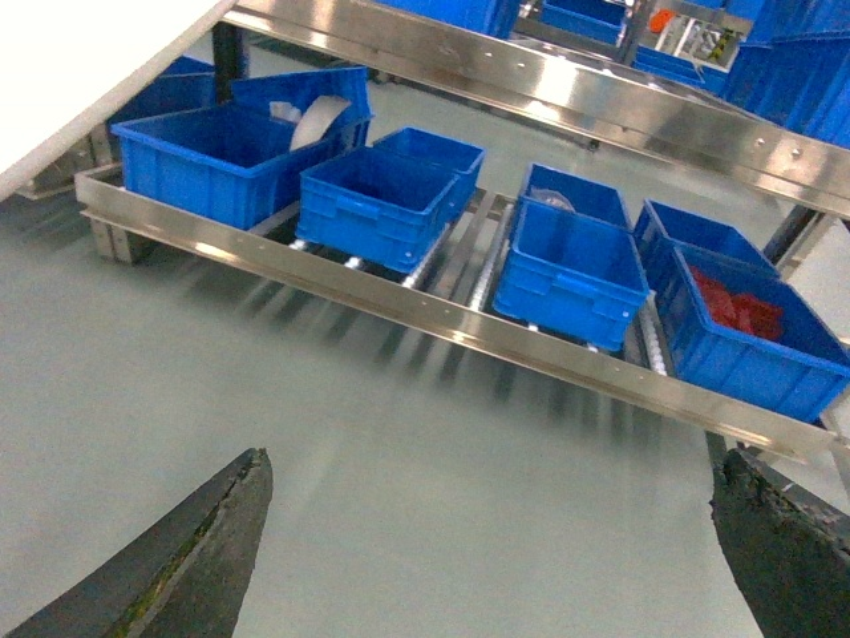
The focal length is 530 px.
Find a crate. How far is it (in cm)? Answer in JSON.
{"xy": [571, 279], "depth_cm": 118.7}
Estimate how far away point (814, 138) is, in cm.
87.7
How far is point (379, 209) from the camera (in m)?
1.25
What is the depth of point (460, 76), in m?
0.91
